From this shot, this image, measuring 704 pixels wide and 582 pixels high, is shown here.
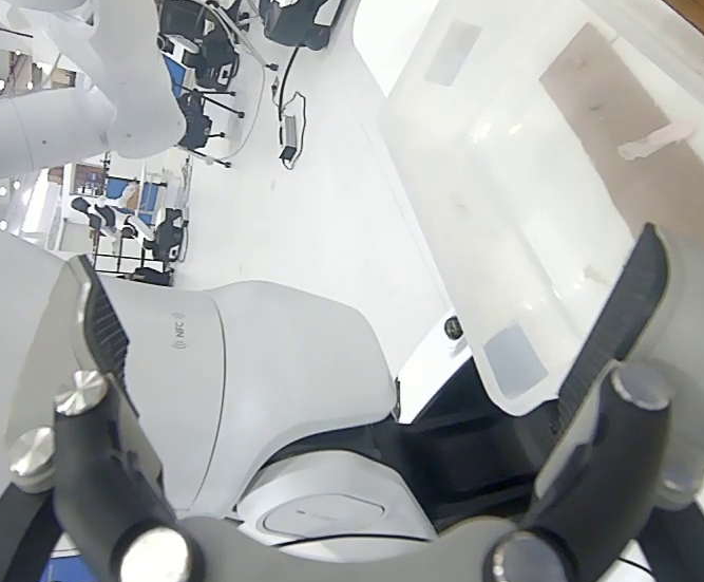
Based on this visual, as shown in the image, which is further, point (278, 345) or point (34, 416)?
point (278, 345)

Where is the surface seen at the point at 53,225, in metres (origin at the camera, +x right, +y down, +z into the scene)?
(-2.587, -0.562, 4.301)

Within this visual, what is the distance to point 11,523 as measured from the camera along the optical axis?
77 millimetres

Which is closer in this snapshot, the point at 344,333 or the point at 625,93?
the point at 625,93

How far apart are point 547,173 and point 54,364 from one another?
392 millimetres

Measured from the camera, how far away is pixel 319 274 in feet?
7.467

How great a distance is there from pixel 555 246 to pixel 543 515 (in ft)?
1.182

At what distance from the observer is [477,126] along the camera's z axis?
47.5 cm

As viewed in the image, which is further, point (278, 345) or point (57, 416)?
point (278, 345)

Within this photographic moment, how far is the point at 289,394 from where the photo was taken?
1.595 feet

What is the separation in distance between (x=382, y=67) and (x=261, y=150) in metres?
2.624

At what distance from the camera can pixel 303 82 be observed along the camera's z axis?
2.710 m

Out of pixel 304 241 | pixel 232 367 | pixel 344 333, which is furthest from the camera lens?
pixel 304 241

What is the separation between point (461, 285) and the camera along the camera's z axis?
36.9 cm

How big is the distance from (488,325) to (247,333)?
0.795 feet

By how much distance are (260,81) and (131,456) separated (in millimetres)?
3557

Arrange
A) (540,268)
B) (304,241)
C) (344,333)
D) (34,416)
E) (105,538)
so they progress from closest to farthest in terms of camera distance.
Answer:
1. (105,538)
2. (34,416)
3. (540,268)
4. (344,333)
5. (304,241)

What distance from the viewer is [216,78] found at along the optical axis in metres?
3.519

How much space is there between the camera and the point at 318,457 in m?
0.505

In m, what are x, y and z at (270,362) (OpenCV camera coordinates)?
(-0.070, 0.068, 0.493)

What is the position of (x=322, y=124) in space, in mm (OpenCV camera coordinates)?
(-108, -824, 2435)

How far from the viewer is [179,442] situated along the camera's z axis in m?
0.437

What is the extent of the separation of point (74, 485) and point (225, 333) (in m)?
0.429
